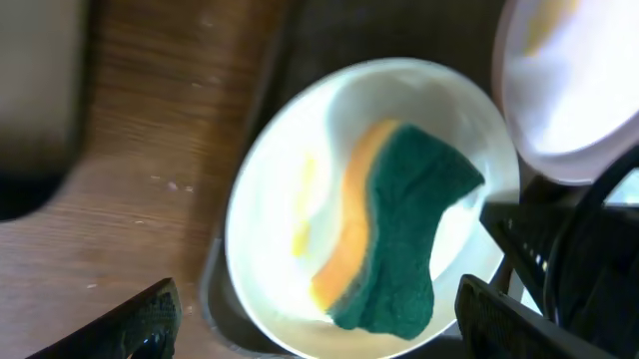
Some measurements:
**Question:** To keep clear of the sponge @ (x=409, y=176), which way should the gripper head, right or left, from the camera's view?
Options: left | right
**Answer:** left

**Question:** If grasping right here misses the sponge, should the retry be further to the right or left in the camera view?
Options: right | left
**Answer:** right

